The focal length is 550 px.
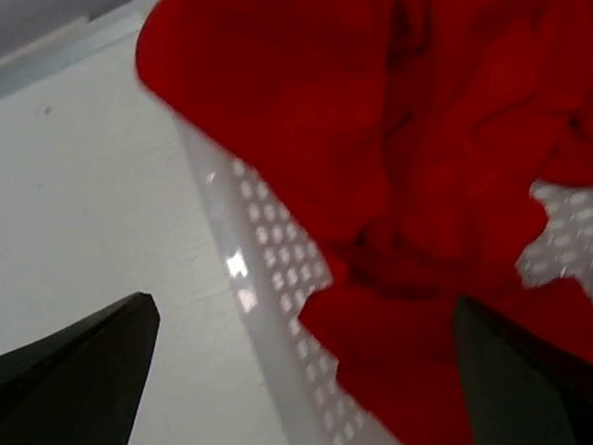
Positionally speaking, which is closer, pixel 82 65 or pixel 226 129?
pixel 226 129

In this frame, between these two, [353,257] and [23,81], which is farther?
[23,81]

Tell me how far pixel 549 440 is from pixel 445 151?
0.643 feet

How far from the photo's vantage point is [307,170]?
22.3cm

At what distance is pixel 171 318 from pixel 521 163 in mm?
220

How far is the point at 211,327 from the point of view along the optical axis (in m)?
0.336

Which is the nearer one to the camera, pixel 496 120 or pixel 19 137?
pixel 496 120

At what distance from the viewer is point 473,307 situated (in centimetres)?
13.1

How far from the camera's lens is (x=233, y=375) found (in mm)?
331

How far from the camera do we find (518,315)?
25.2 centimetres

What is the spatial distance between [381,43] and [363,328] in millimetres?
118

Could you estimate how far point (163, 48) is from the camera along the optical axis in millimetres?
199

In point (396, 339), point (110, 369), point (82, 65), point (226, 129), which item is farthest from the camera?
point (82, 65)

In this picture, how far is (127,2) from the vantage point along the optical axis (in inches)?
14.38

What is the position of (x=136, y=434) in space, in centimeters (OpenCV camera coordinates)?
(-10.0, 13.2, 34.3)

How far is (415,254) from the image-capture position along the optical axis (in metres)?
0.265

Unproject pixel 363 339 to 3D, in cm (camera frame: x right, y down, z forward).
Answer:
(2.9, 5.0, 23.4)

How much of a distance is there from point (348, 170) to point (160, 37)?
0.287ft

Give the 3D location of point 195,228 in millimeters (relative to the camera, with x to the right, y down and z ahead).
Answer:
(-61, 4, 342)

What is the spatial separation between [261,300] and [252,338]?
1.6 centimetres

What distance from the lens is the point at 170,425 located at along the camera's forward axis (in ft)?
1.110

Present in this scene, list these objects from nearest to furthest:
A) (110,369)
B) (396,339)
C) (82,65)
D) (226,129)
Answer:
(110,369) → (226,129) → (396,339) → (82,65)

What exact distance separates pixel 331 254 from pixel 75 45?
0.239 metres
